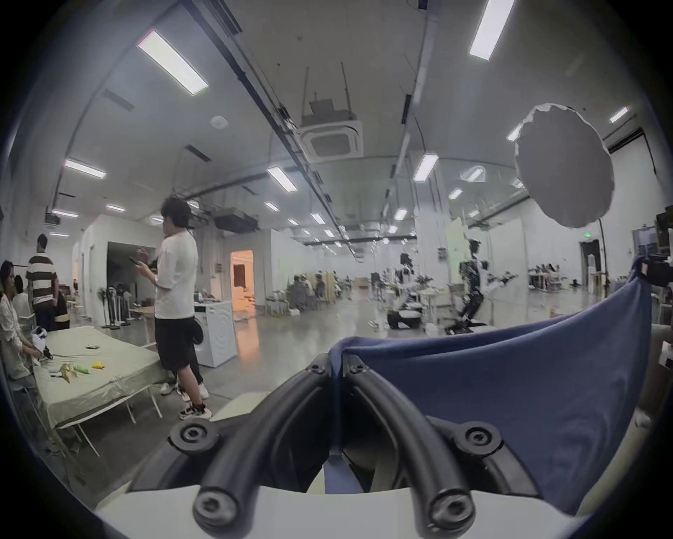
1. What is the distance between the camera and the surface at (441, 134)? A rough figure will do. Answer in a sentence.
In this image, the depth of the surface at (441, 134) is roughly 467 cm.
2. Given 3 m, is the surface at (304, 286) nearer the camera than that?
no
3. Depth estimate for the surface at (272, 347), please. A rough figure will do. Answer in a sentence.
From where the picture was taken, the surface at (272, 347) is about 318 cm away.
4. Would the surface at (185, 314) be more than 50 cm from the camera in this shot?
yes
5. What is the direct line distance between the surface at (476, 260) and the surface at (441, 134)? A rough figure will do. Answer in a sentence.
The distance of the surface at (476, 260) from the surface at (441, 134) is about 494 cm.
